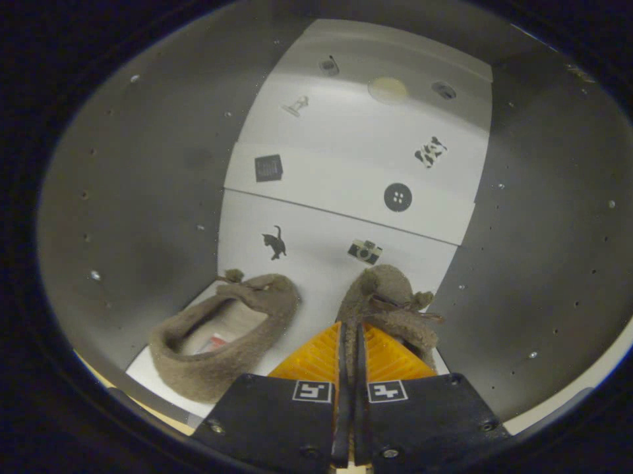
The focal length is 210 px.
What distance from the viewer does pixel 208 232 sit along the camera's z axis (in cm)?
29.4

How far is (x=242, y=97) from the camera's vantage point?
0.22 meters

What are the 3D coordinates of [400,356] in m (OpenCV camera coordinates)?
(0.042, 0.074, 0.090)

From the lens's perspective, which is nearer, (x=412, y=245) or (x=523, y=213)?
(x=523, y=213)

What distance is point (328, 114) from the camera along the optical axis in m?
0.25

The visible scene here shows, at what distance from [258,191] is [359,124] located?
177 millimetres

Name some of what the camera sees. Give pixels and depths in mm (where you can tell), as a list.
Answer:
- shoe cabinet (137, 197)
- white cabinet floor (315, 309)
- white back panel (348, 164): 264 mm

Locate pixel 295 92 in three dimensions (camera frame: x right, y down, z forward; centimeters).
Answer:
(-4.2, -24.6, 24.3)

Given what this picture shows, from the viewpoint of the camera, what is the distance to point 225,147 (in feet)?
0.83

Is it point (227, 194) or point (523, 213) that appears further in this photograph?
point (227, 194)

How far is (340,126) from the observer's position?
0.823ft

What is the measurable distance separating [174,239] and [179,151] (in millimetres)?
119

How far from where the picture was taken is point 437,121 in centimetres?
22.5

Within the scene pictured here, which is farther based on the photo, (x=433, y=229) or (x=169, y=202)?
(x=433, y=229)

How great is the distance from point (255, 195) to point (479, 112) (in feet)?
1.27

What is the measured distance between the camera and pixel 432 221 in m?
0.27

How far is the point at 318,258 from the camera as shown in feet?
1.02

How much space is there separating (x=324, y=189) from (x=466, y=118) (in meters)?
0.26
